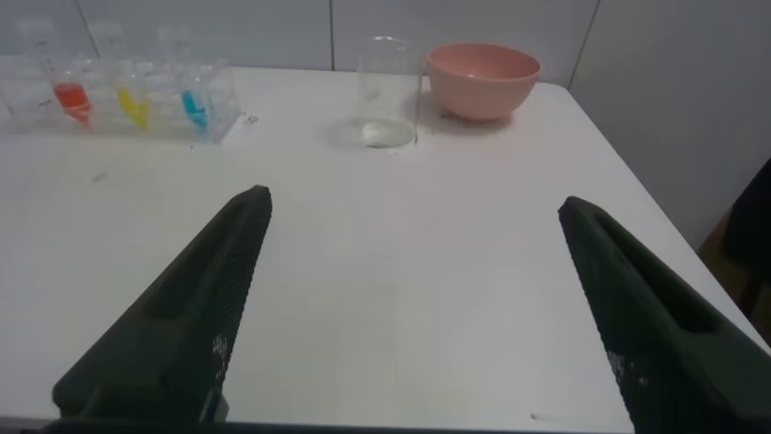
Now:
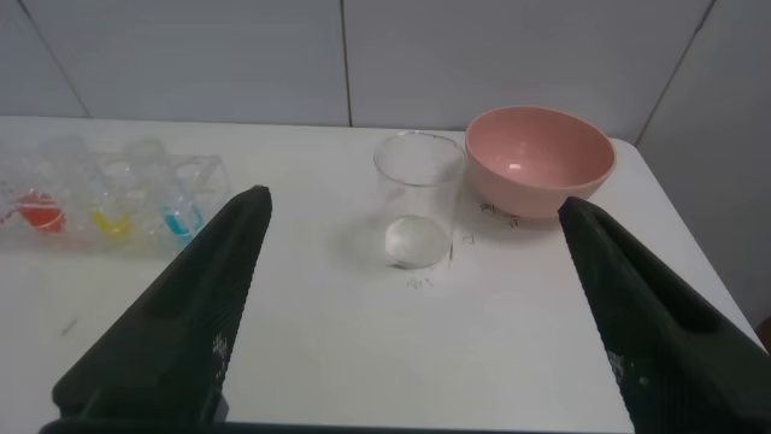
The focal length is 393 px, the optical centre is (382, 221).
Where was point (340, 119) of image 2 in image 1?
[324, 63]
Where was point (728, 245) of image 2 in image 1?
[650, 187]
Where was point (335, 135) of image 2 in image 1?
[320, 74]
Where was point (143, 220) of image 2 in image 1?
[159, 114]
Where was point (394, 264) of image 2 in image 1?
[370, 145]
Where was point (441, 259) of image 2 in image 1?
[408, 143]
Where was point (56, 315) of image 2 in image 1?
[85, 172]
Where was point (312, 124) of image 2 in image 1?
[300, 67]
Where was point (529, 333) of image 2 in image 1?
[476, 183]
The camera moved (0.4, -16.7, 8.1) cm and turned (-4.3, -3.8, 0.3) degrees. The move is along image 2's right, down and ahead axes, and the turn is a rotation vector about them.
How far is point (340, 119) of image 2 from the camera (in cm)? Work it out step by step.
Match in image 1: (324, 63)
Lens distortion: small
Without the rotation = (324, 63) rotated by (4.3, 3.8, -0.3) degrees = (348, 29)
Shift in y = 29 - 119 = -90 px
Pixels from centre = 29 - 221 = -192 px
Depth = (focal length · move down - pixels from centre · move ahead) / shift = (393 · (-16.7) - (-192) · 8.1) / (-90) = (-6563.1 - (-1555.2)) / (-90) = -5007.9 / (-90) = 55.6 cm
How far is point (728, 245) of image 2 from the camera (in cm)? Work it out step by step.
Match in image 1: (650, 187)
Lens distortion: small
Without the rotation = (650, 187) rotated by (4.3, 3.8, -0.3) degrees = (693, 153)
Shift in y = 153 - 245 = -92 px
Pixels from centre = 153 - 221 = -68 px
Depth = (focal length · move down - pixels from centre · move ahead) / shift = (393 · (-16.7) - (-68) · 8.1) / (-92) = (-6563.1 - (-550.8)) / (-92) = -6012.3 / (-92) = 65.4 cm
